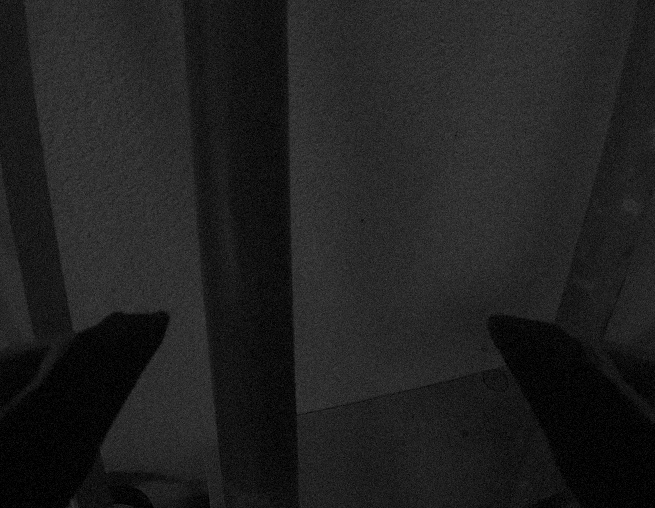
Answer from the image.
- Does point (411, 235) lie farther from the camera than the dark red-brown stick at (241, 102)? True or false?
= true
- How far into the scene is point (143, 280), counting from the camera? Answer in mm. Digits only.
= 352
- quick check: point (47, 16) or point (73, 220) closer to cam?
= point (47, 16)
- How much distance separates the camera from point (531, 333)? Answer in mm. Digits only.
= 104
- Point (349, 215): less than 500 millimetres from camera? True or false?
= true
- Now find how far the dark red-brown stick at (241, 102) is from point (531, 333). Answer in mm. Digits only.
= 96
